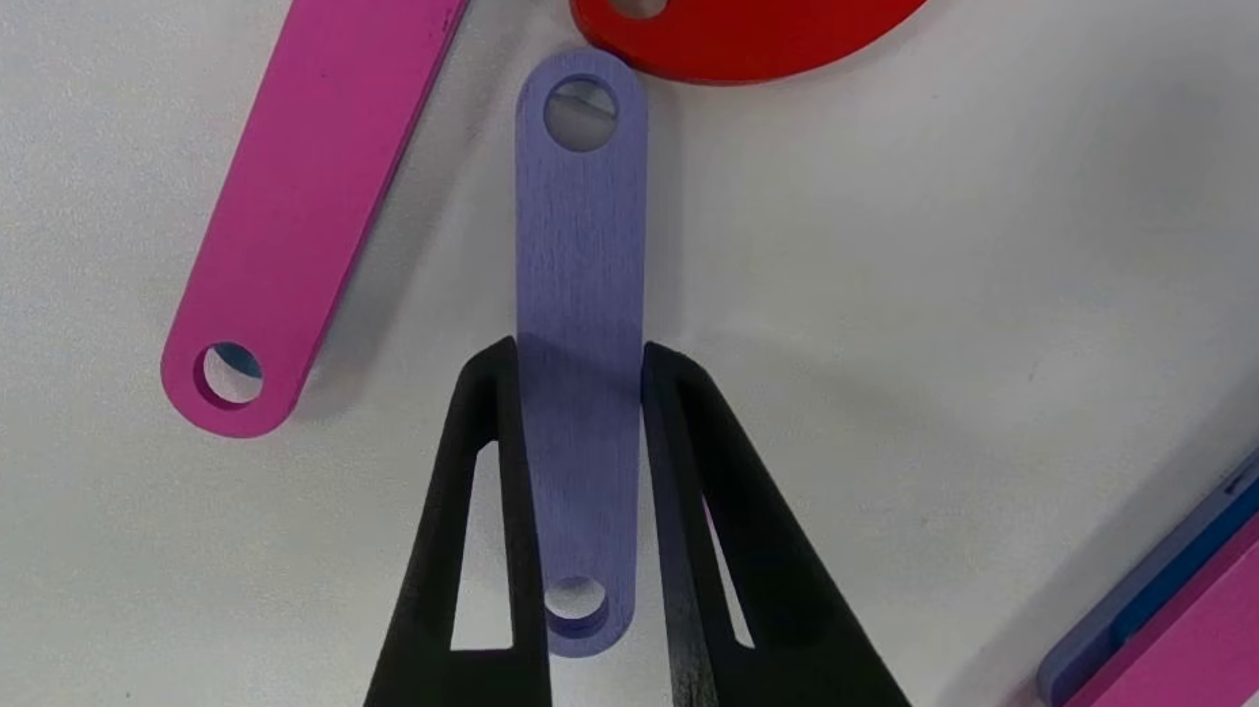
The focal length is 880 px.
the lilac bar near x=581, y=266 physical width ... 17 millimetres
the lilac bar near x=581, y=266 measured length ... 85 millimetres
the lilac bar near x=581, y=266 observed depth ... 121 millimetres
